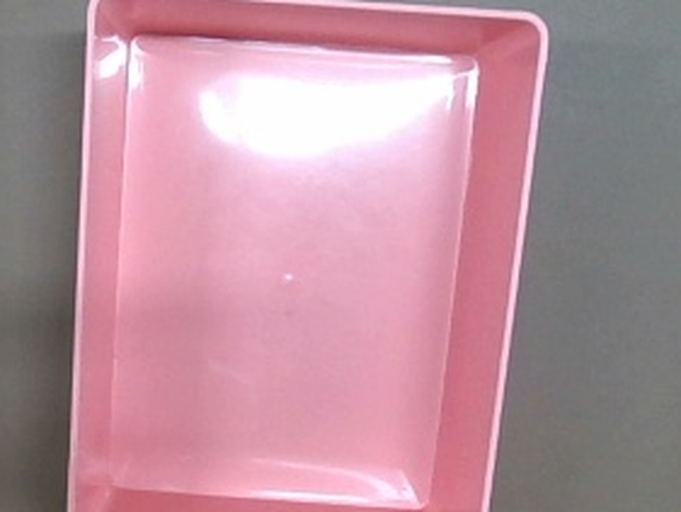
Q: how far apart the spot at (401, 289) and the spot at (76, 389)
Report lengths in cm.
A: roughly 22.2 cm
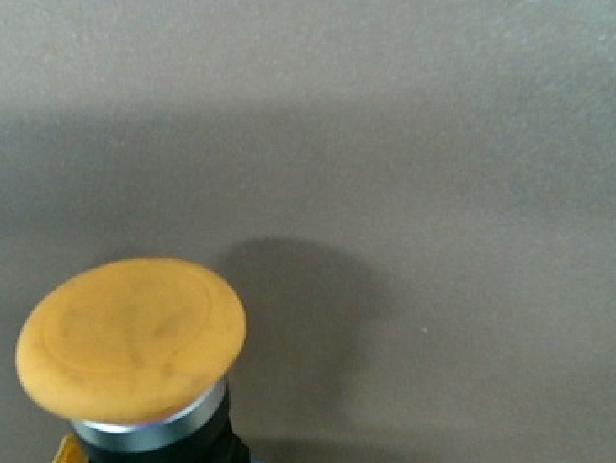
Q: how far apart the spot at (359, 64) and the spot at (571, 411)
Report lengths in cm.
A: roughly 9.4 cm
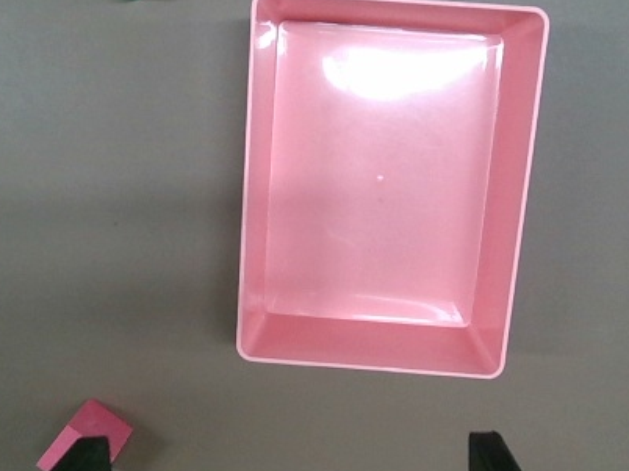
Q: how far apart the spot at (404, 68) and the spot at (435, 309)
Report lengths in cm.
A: roughly 24.9 cm
